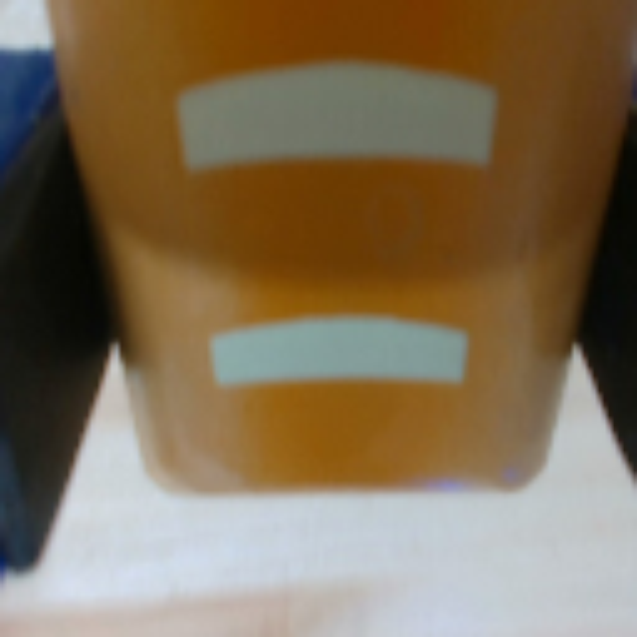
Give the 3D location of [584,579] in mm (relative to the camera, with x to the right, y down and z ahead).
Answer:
(105, 78, 245)

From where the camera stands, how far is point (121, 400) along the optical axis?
201mm

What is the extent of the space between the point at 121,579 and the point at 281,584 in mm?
62

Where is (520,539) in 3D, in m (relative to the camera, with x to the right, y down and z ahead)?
(0.076, 0.063, 0.234)

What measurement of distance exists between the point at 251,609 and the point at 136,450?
0.077m

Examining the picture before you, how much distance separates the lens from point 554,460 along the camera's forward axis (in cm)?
21.6

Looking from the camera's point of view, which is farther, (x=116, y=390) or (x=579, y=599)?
(x=579, y=599)

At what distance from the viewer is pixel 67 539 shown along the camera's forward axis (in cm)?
23.2

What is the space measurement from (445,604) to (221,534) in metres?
0.094

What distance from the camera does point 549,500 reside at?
22.5 cm

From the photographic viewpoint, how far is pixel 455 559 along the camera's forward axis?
9.42 inches

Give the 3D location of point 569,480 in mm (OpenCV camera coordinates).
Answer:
(89, 43, 220)

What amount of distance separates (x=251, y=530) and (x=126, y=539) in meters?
0.047

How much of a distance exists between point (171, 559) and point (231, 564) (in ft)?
0.075

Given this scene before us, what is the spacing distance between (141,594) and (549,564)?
0.527 feet

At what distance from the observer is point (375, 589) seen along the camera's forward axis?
0.810 feet

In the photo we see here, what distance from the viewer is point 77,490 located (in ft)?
0.722

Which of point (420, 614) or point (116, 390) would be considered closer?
point (116, 390)

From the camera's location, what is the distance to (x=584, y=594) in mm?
249

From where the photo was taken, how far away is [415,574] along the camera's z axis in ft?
0.797
